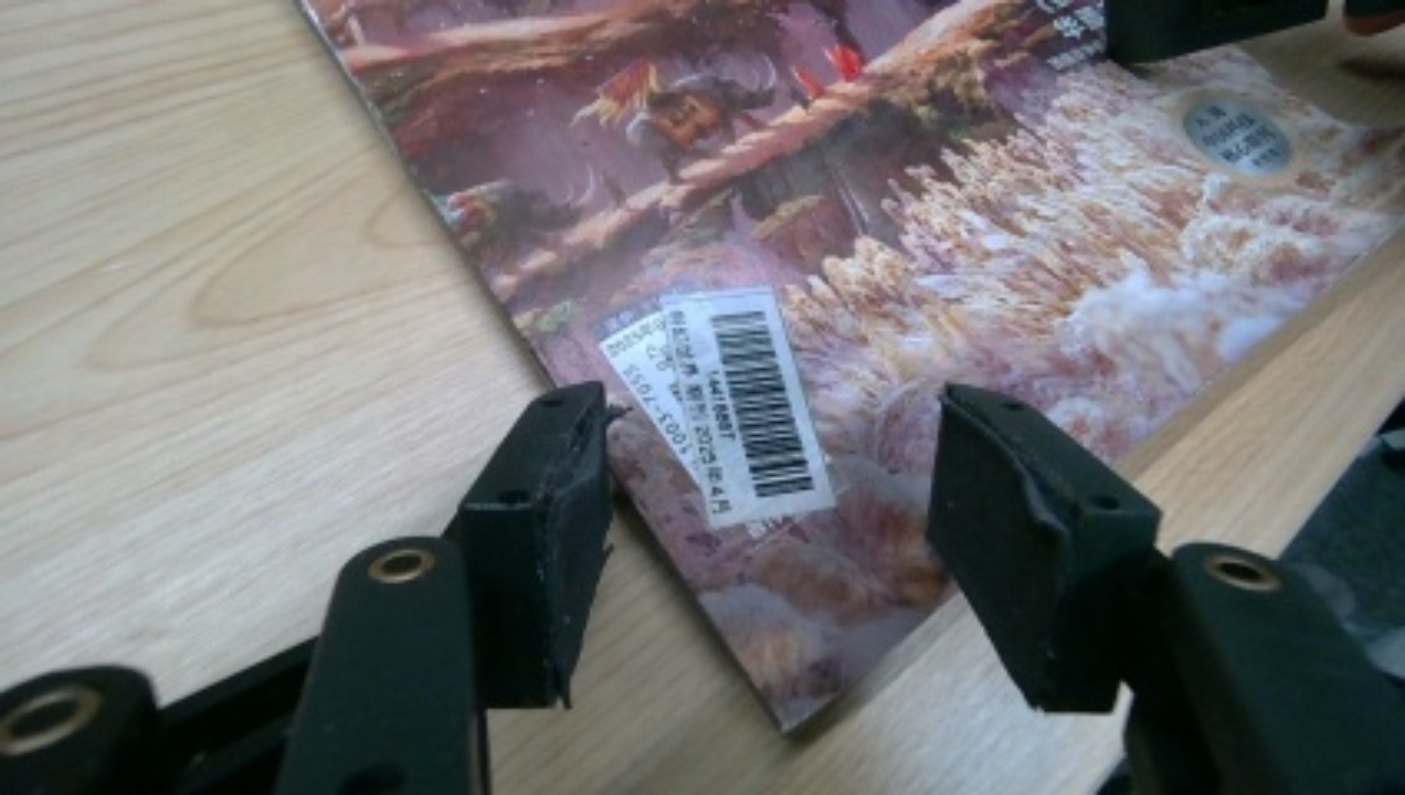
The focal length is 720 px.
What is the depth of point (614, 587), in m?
0.105
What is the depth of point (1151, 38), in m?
0.162
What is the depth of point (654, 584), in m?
0.106
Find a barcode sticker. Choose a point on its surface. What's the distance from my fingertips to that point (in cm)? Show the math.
Where the fingertips would meet: pixel (764, 446), depth ≈ 11.4 cm
Barcode sticker: pixel (747, 402), depth ≈ 9.9 cm
Forward = object depth − fingertip depth = 9.9 − 11.4 = -1.5 cm
Right of the fingertips ≈ -0.4 cm
Down from the fingertips ≈ -0.7 cm
Straight-line distance = √(forward² + right² + down²) = √((-1.5)² + (-0.4)² + (-0.7)²) = 1.7 cm
